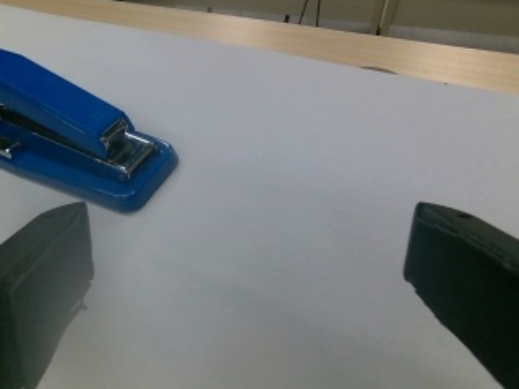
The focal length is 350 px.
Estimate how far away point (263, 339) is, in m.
0.136
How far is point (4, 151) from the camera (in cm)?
20.3
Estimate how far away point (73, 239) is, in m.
0.083
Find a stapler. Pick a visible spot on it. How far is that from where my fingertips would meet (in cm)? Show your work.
Where the fingertips would meet: pixel (243, 214), depth ≈ 11.2 cm
Stapler: pixel (52, 133), depth ≈ 19.5 cm
Ahead = object depth - fingertip depth = 19.5 - 11.2 = 8.3 cm
Right of the fingertips ≈ -9.9 cm
Down from the fingertips ≈ -4.0 cm
Total distance = √(ahead² + right² + down²) = √(8.3² + (-9.9)² + (-4.0)²) = 13.5 cm
